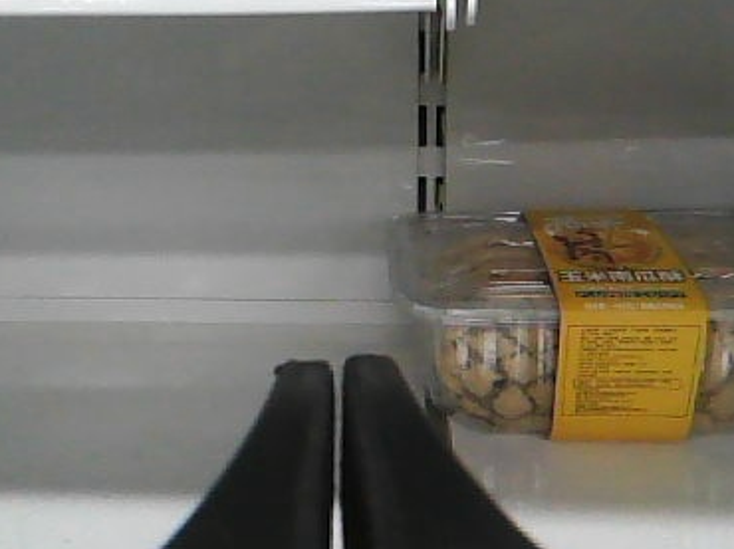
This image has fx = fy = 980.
does the yellow label at pixel <631, 302> fall within 700 mm of gripper tips
Write 1 for yes and 0 for no.
1
